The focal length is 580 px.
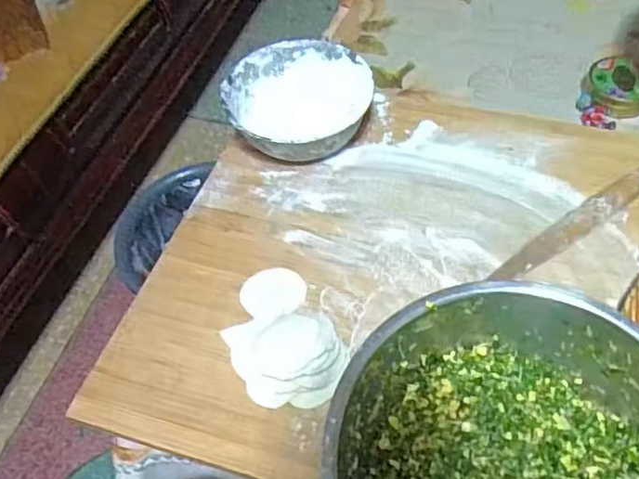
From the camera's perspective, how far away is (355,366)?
40.3cm

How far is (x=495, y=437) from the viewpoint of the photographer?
1.303 ft

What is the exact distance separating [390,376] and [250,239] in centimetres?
21.9

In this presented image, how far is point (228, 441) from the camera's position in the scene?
1.581 feet

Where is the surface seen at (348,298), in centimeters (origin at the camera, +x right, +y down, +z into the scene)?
(2.7, 5.5, 54.0)

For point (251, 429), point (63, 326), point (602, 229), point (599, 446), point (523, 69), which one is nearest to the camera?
point (599, 446)

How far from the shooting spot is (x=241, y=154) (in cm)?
66.2

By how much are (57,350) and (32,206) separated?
284 millimetres

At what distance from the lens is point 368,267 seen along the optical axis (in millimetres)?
557

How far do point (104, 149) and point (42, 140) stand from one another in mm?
160

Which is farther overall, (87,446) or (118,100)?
(118,100)

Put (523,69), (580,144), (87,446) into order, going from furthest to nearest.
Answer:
(87,446) > (523,69) > (580,144)

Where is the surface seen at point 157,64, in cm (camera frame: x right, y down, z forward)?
(-33.8, -36.7, 125.3)

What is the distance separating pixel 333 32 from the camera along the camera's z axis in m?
0.816

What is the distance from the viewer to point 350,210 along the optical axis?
599 mm

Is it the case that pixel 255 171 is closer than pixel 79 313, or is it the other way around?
pixel 255 171

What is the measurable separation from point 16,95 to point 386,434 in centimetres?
82.3

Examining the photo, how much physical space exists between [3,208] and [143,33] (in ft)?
1.486

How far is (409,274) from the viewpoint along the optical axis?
54.6 cm

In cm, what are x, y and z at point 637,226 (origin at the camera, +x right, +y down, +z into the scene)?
(30.9, -1.2, 54.8)

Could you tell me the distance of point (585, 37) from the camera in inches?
28.91

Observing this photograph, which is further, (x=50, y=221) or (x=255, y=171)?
(x=50, y=221)

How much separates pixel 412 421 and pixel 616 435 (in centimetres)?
14.8
